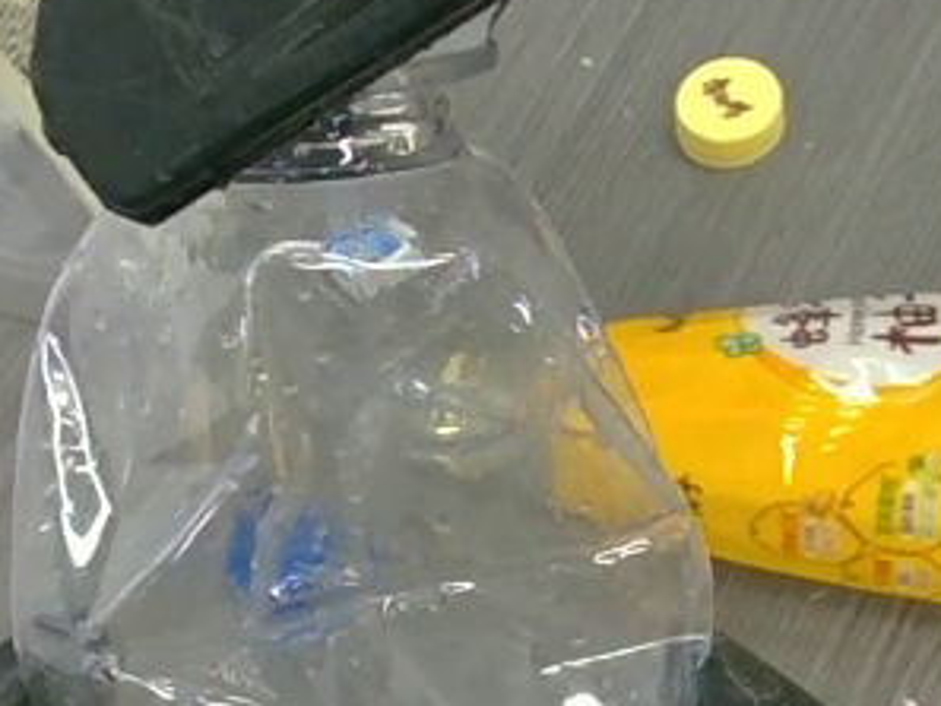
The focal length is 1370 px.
> To tow the small yellow cap @ <730, 90> further from the centre of the photo, which side of it should the rope be tied to, right or left? Answer in JSON.
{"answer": "right"}
> Does hugging the right side of the frame give less or more clearance from the small yellow cap @ <730, 90> than hugging the left side? Answer in JSON.
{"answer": "less"}
